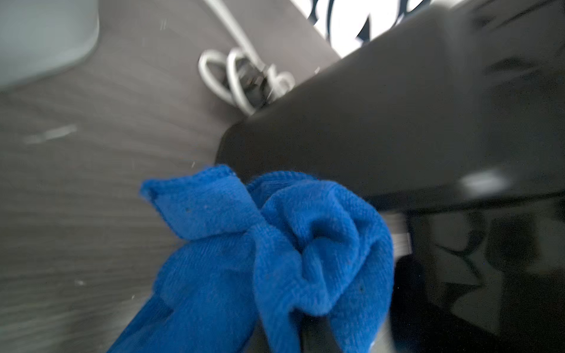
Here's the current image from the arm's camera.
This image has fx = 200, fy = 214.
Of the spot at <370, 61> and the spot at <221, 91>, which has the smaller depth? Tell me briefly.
Closer: the spot at <370, 61>
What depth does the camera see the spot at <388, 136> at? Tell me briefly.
9.8 centimetres from the camera.
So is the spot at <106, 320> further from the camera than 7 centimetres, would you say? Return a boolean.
True
